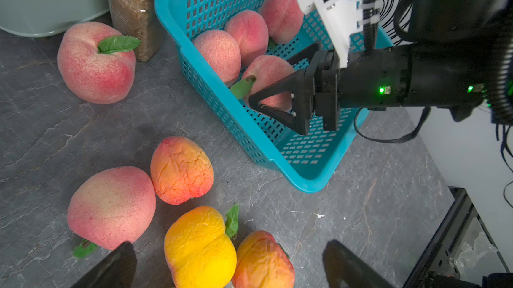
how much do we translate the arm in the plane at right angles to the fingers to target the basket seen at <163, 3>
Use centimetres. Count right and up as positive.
-6.5, +11.0
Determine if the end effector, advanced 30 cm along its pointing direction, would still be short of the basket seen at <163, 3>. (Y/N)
N
